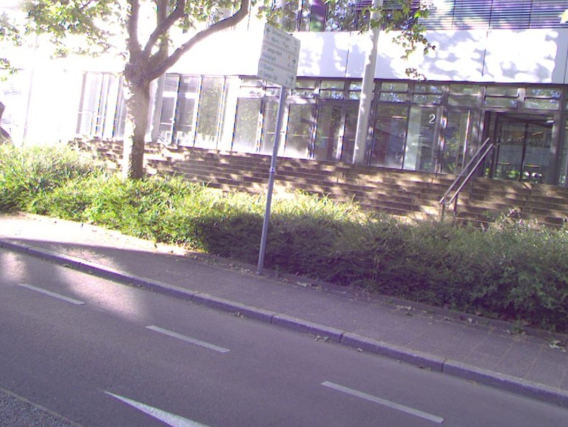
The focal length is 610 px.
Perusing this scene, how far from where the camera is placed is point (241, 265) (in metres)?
9.65

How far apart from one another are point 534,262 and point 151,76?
755 centimetres

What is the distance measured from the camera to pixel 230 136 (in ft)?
87.3

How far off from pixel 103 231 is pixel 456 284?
636 centimetres

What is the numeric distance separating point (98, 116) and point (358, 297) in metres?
24.1

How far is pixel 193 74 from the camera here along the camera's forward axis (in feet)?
86.8

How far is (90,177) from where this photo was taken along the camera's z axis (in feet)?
43.7

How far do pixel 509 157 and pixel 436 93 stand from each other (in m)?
32.6

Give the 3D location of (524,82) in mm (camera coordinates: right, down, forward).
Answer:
(7762, -4055, 19767)

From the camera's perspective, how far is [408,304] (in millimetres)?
8344

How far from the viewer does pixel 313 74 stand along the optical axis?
2344cm

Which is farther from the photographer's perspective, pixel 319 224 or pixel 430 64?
pixel 430 64

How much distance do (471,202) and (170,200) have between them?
7964 mm

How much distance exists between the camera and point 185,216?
10385 millimetres

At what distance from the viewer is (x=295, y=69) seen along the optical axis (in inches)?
363

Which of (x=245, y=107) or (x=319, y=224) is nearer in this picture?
(x=319, y=224)

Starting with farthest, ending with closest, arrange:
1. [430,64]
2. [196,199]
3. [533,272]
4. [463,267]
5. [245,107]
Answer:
[245,107] > [430,64] > [196,199] > [463,267] > [533,272]

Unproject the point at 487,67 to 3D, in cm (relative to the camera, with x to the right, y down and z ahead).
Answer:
(679, -466, 2037)

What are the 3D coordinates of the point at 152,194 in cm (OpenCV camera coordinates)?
(-249, -34, 1145)

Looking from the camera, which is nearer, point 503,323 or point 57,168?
point 503,323

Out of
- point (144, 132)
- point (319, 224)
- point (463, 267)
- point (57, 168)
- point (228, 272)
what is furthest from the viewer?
point (57, 168)

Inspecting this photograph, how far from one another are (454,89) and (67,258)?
67.0ft

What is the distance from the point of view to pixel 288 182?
58.4ft
